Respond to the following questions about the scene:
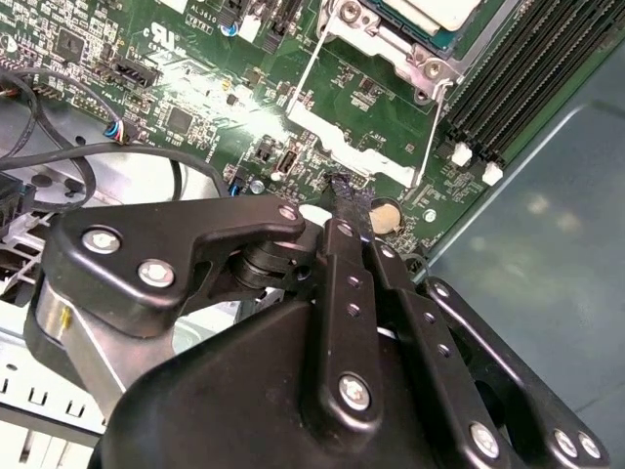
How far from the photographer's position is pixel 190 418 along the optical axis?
0.174 feet

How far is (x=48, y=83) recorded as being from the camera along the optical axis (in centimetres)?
19.2

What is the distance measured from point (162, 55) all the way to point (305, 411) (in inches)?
7.12

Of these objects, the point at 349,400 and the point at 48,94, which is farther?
the point at 48,94

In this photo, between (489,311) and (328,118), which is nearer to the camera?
(489,311)

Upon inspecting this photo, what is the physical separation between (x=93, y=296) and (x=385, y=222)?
0.581 feet

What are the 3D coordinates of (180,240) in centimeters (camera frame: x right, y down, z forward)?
(-2.7, 0.2, 8.1)

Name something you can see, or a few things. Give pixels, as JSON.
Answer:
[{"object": "cpu cover", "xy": [348, 148]}]

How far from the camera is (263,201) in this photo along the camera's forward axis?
11.5 cm

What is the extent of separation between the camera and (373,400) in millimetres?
63

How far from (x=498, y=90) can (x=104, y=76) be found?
0.192 m

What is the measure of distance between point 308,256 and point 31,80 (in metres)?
0.178

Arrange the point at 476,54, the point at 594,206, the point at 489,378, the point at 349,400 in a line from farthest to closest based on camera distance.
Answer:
the point at 476,54 > the point at 594,206 > the point at 489,378 > the point at 349,400

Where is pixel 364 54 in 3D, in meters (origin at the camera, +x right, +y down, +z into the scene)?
(0.025, -0.084, 0.182)

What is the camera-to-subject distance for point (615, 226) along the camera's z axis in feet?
0.464

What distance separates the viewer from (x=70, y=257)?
65 millimetres

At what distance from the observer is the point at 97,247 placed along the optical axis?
0.068 metres

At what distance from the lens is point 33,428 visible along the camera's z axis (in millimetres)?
206
